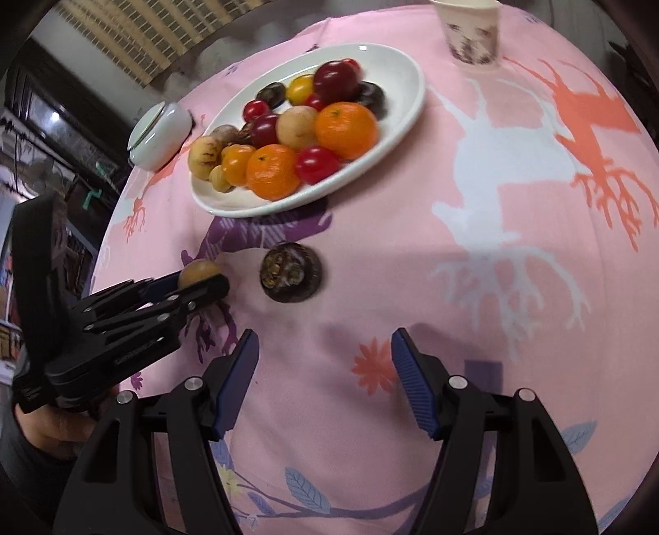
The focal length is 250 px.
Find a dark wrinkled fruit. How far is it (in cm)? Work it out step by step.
Location: (291, 270)
Edges: (260, 272), (321, 272)
Size in the image = 321 - 260 = 61 px
True size ~ 4.2 cm
Distance from the camera = focal length * true size / size in the image = 250 * 4.2 / 61 = 17.2 cm
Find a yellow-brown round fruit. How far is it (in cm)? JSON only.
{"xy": [204, 149], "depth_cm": 20.2}
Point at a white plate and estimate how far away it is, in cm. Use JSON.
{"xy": [390, 67], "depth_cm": 18.7}
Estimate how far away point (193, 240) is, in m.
0.24
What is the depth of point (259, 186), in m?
0.18
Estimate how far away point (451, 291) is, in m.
0.13
